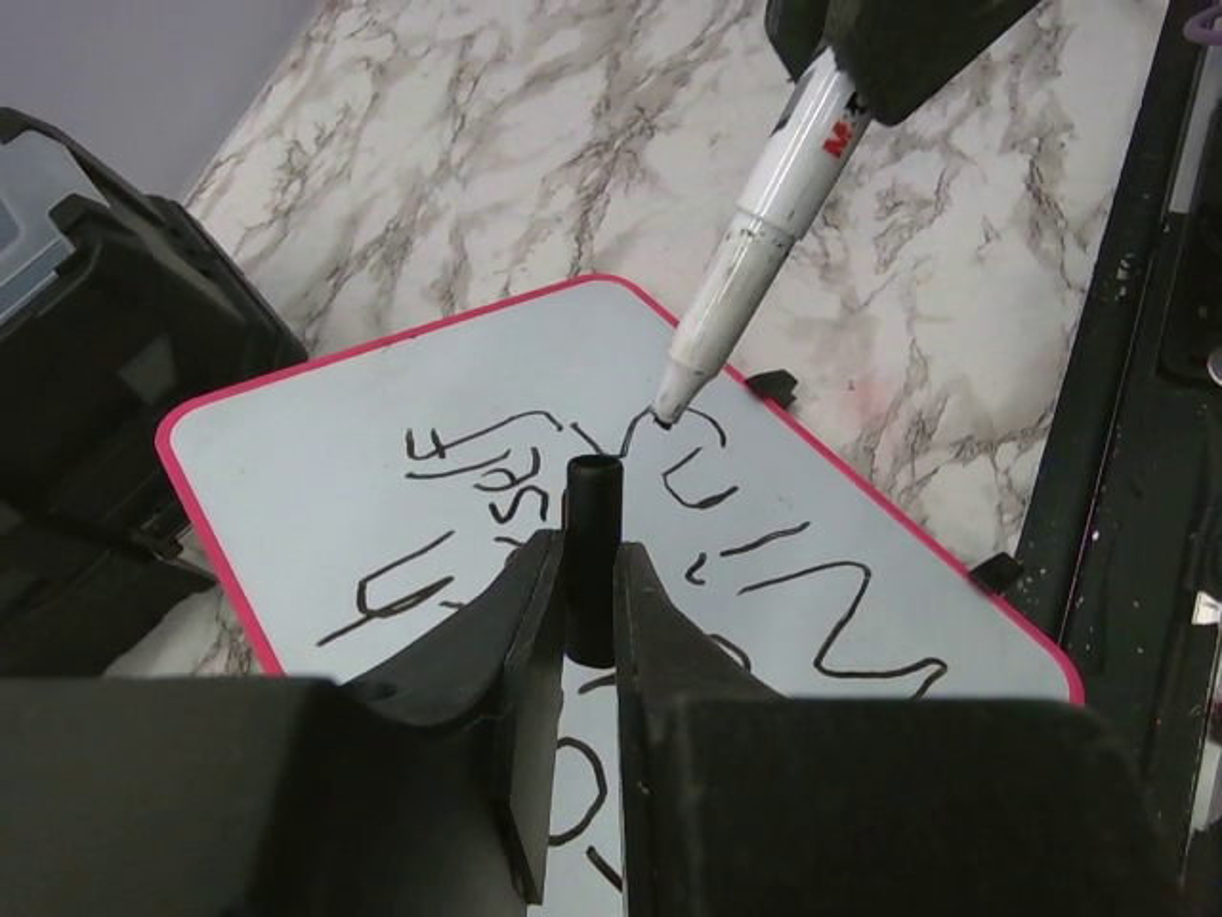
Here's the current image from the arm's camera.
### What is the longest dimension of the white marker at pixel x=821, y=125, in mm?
47 millimetres

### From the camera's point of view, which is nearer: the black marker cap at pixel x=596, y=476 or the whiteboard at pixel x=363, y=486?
the black marker cap

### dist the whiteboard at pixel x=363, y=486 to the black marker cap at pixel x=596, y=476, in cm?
22.7 centimetres

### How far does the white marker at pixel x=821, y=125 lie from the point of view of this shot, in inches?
3.4 inches

